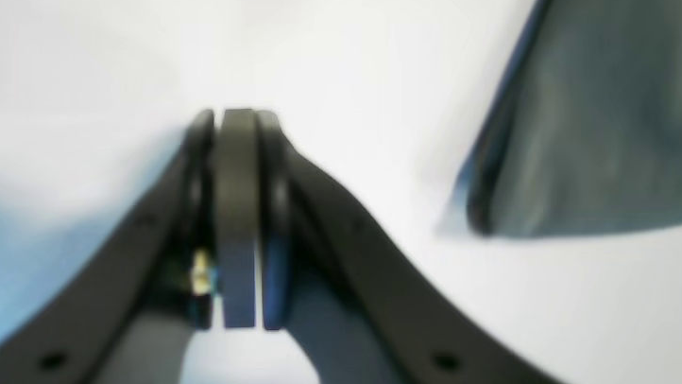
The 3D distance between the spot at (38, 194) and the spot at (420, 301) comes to 12.9 cm.
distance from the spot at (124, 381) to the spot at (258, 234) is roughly 3.6 cm
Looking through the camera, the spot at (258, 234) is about 9.1 cm away.
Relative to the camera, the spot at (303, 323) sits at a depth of 9.4 cm.
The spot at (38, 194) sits 14.7 cm from the camera.
